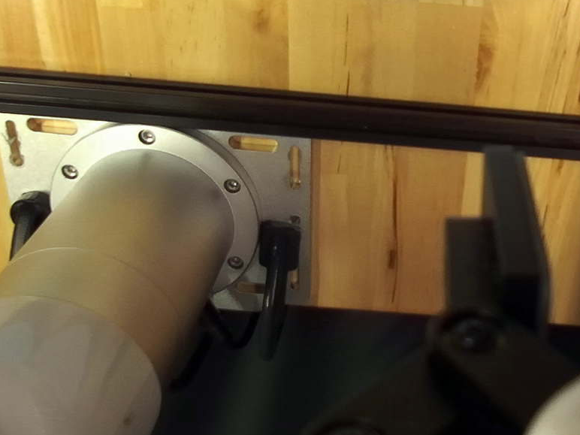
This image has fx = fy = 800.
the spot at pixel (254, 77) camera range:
0.46 meters
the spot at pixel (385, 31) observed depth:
0.43 meters
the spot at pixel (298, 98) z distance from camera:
0.46 meters
